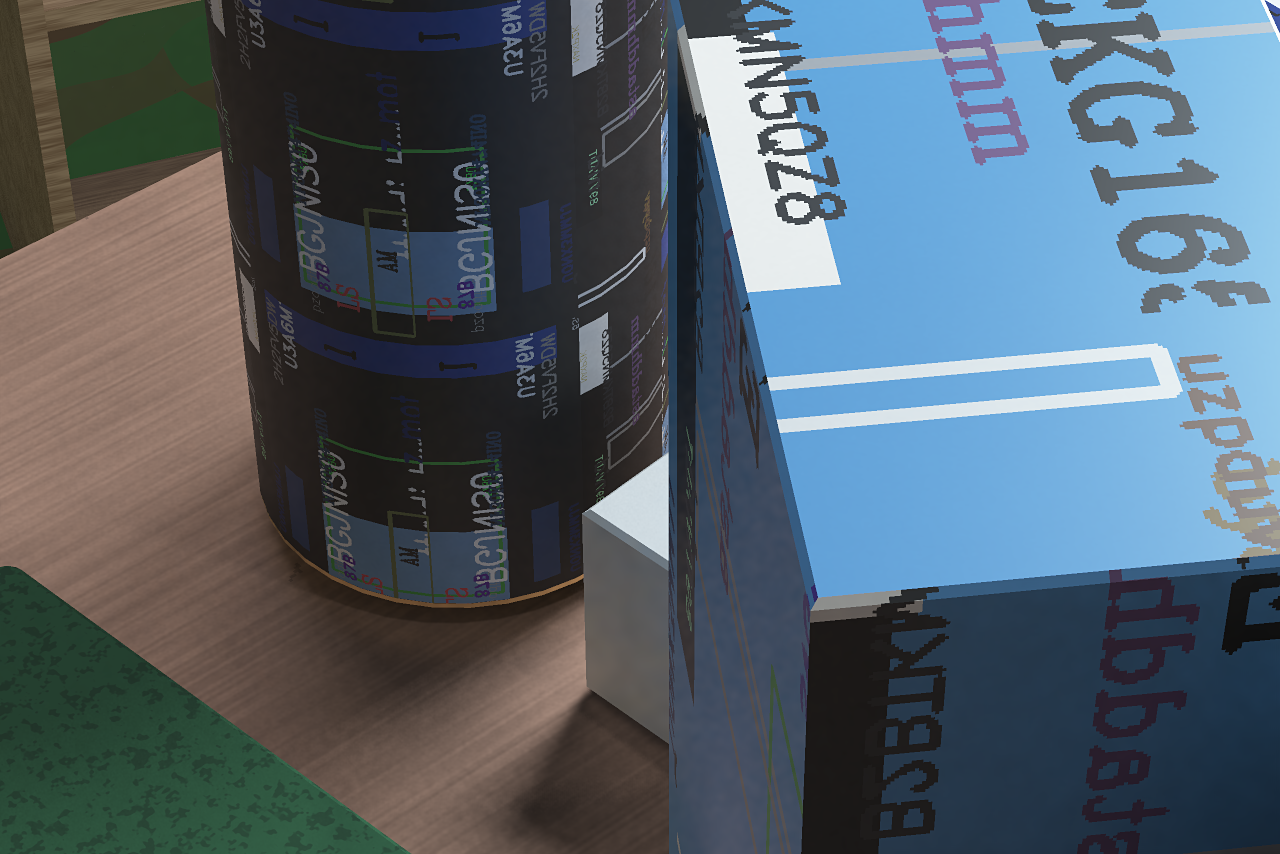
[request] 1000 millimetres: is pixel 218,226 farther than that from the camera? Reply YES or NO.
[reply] NO
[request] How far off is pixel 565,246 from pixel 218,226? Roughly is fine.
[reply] Just about 134 millimetres.
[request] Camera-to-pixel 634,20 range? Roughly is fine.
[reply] It's 460 millimetres away.
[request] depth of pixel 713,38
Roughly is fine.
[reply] Pixel 713,38 sits about 361 millimetres away.
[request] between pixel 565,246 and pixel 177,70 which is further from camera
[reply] Pixel 177,70, it's more distant.
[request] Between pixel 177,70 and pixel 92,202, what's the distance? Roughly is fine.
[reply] I get 154 millimetres.
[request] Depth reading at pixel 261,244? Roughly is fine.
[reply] Roughly 482 millimetres from the viewpoint.
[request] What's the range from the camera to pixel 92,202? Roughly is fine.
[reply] 1999 millimetres, roughly.
